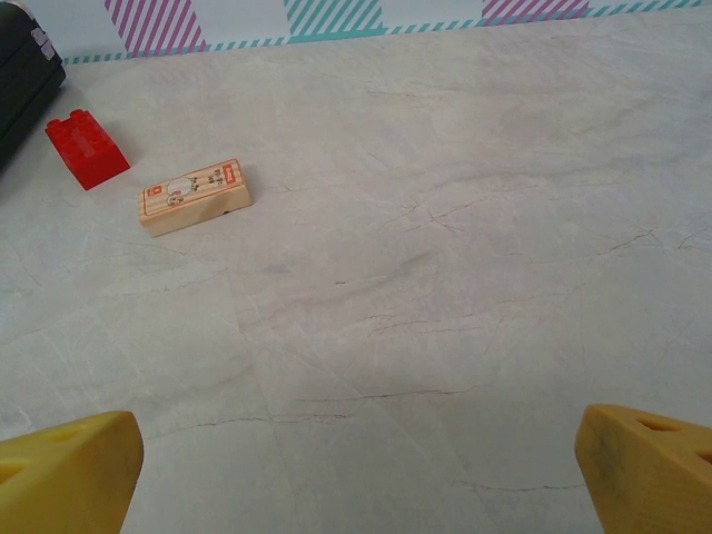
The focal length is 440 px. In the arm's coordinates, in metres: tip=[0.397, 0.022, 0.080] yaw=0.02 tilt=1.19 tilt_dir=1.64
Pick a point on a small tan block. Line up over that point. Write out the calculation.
Small tan block: pixel (179, 203)
Going straight down, the gripper lands at: (380, 511)
Offset right in the image ≈ -0.102 m
Offset up in the image ≈ 0.149 m
Image right, in the arm's axes = (cos(yaw), sin(yaw)) = (cos(0.02), sin(0.02)) = (1.000, 0.020)
Image up, in the arm's axes = (-sin(yaw), cos(yaw)) = (-0.020, 1.000)
Move = offset right * image right + offset up * image up = -0.102 * (1.000, 0.020) + 0.149 * (-0.020, 1.000) = (-0.105, 0.147) m
New position = tip + move = (0.397, 0.022) + (-0.105, 0.147) = (0.292, 0.169) m
Length of the move = sqrt((-0.105)^2 + 0.147^2) = 0.181 m
Lined up to begin with (within 0.02 m)? 0.181 >= 0.02, so no
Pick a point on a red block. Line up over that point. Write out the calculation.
Red block: pixel (92, 156)
Going straight down, the gripper lands at: (380, 511)
Offset right in the image ≈ -0.171 m
Offset up in the image ≈ 0.198 m
Image right, in the arm's axes = (cos(yaw), sin(yaw)) = (cos(0.02), sin(0.02)) = (1.000, 0.020)
Image up, in the arm's axes = (-sin(yaw), cos(yaw)) = (-0.020, 1.000)
Move = offset right * image right + offset up * image up = -0.171 * (1.000, 0.020) + 0.198 * (-0.020, 1.000) = (-0.175, 0.195) m
New position = tip + move = (0.397, 0.022) + (-0.175, 0.195) = (0.222, 0.217) m
Length of the move = sqrt((-0.175)^2 + 0.195^2) = 0.262 m
Lined up to begin with (within 0.02 m)? 0.262 >= 0.02, so no
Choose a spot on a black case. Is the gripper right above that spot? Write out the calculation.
Black case: pixel (30, 66)
Going straight down, the gripper lands at: (380, 511)
Offset right in the image ≈ -0.259 m
Offset up in the image ≈ 0.310 m
Image right, in the arm's axes = (cos(yaw), sin(yaw)) = (cos(0.02), sin(0.02)) = (1.000, 0.020)
Image up, in the arm's axes = (-sin(yaw), cos(yaw)) = (-0.020, 1.000)
Move = offset right * image right + offset up * image up = -0.259 * (1.000, 0.020) + 0.310 * (-0.020, 1.000) = (-0.265, 0.305) m
New position = tip + move = (0.397, 0.022) + (-0.265, 0.305) = (0.132, 0.327) m
Length of the move = sqrt((-0.265)^2 + 0.305^2) = 0.404 m
Lined up (within 0.02 m)? 0.404 >= 0.02, so no
